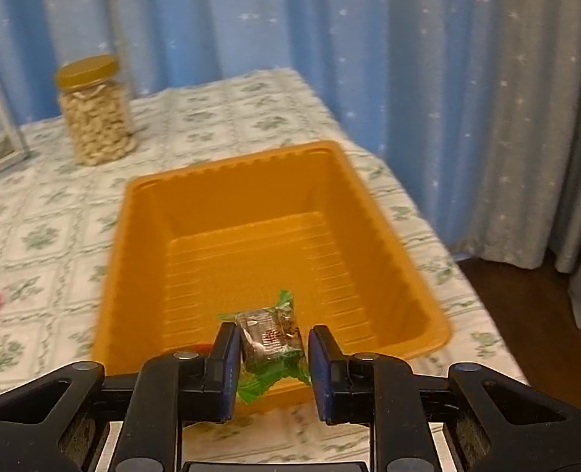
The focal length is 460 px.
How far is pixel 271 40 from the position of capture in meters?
0.857

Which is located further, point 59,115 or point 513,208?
point 513,208

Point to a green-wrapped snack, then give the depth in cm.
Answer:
(270, 342), 13.4 cm

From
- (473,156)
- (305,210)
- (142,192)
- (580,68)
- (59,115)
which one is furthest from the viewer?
(473,156)

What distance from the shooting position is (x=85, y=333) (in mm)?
365

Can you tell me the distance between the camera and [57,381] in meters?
0.080

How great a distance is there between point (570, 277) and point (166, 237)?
1.399 meters

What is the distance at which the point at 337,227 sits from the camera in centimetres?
42.6

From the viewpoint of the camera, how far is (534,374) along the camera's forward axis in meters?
1.109

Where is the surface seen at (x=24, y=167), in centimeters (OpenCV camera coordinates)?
(-41.9, -10.6, 64.1)

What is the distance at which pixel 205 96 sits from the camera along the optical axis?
2.584ft

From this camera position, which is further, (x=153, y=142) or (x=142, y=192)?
(x=153, y=142)

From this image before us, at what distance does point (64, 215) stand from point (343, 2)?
2.368 ft

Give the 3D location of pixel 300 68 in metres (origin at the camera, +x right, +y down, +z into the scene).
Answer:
(0.022, -0.349, 0.926)

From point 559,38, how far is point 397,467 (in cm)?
123.7

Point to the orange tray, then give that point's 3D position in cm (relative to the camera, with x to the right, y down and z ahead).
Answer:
(424,292), at (8.3, 3.5, 27.7)

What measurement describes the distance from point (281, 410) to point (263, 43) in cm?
75.3

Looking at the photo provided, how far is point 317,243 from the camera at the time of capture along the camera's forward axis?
435 mm

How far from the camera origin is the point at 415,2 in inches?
33.41
